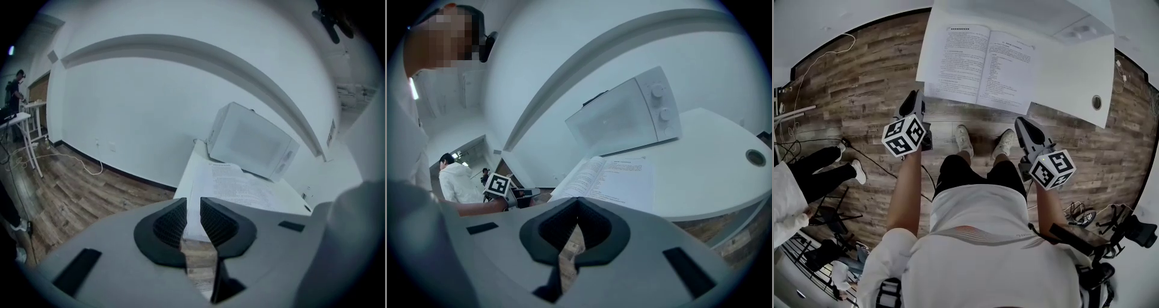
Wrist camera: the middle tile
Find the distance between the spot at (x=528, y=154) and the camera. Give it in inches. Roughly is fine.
I'd estimate 66 inches.
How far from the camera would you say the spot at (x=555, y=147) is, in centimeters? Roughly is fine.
Looks like 126 centimeters.
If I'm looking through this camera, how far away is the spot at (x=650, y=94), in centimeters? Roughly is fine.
Somewhere near 21 centimeters.
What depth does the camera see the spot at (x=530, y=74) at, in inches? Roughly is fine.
It's roughly 27 inches from the lens.
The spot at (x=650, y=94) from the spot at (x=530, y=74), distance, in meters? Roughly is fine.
That's roughly 1.07 meters.
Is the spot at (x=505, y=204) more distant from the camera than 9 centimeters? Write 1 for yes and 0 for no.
1
